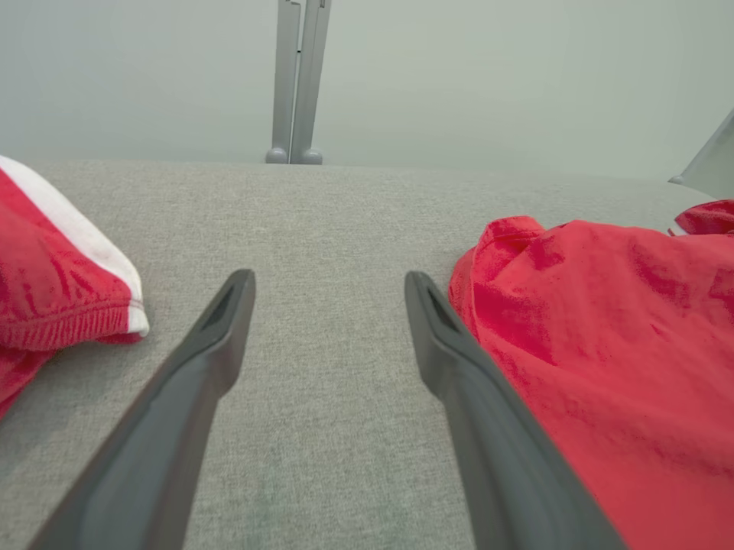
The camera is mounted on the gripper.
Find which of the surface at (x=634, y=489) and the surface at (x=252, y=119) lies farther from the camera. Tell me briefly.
It's the surface at (x=252, y=119).
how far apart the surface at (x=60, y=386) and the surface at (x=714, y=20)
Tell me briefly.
It comes to 1.110 meters.
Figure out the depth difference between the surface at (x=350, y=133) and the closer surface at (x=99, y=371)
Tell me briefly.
The surface at (x=350, y=133) is 0.503 meters farther back.
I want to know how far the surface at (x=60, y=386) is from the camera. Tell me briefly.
Close to 0.165 meters.
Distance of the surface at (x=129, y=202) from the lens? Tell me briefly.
I'd estimate 0.274 meters.
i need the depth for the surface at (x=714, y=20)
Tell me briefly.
About 0.724 meters from the camera.
